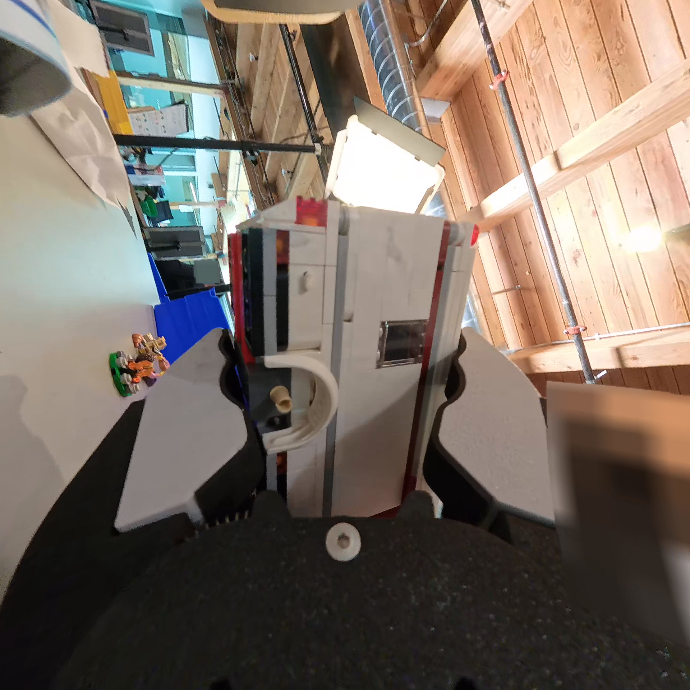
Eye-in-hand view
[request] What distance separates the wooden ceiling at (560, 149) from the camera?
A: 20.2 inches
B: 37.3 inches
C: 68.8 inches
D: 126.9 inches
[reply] C
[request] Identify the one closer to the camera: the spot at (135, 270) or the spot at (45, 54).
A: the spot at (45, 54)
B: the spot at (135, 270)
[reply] A
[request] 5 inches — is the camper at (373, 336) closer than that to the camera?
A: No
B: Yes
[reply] B
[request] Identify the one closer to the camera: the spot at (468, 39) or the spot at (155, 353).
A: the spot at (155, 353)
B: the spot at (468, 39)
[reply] A
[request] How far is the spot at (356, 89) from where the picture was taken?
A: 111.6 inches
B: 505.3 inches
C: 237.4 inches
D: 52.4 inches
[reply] A
